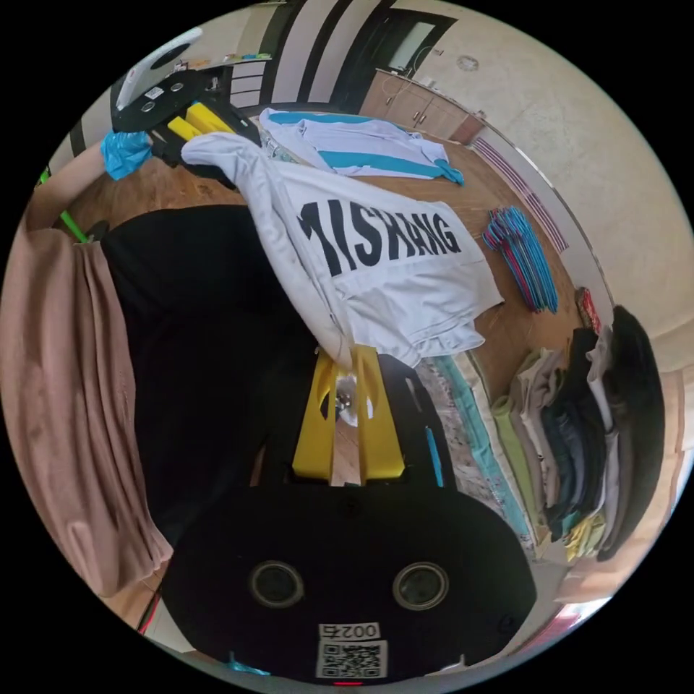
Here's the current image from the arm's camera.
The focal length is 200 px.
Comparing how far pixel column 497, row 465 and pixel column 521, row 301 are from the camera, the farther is pixel column 521, row 301.
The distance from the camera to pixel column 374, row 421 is 7.5 centimeters.
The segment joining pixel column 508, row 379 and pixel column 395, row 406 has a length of 49.7 centimeters.
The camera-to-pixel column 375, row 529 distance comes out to 3.9 centimeters.
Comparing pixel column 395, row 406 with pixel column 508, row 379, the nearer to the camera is pixel column 395, row 406.
